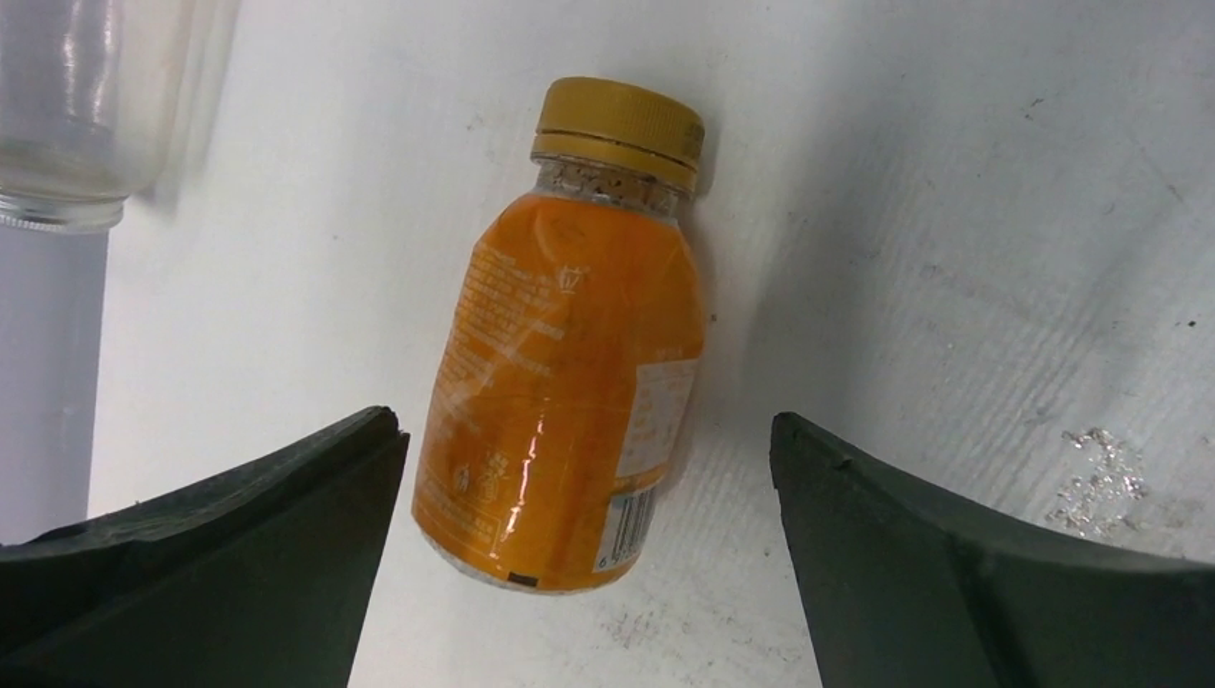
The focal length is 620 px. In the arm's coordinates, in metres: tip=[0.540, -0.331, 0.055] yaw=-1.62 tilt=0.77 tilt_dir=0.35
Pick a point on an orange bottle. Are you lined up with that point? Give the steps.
Orange bottle: pixel (575, 343)
Going straight down, the gripper lands at: (582, 422)
Offset right in the picture ≈ 0.003 m
Offset up in the picture ≈ 0.021 m
Picture right, in the arm's axes = (cos(yaw), sin(yaw)) = (cos(-1.62), sin(-1.62)) = (-0.049, -0.999)
Picture up, in the arm's axes = (-sin(yaw), cos(yaw)) = (0.999, -0.049)
Move = offset right * picture right + offset up * picture up = 0.003 * (-0.049, -0.999) + 0.021 * (0.999, -0.049) = (0.021, -0.004) m
New position = tip + move = (0.540, -0.331) + (0.021, -0.004) = (0.561, -0.335) m
Length of the move = sqrt(0.021^2 + (-0.004)^2) = 0.021 m
Lined up (within 0.02 m)? 0.021 >= 0.02, so no
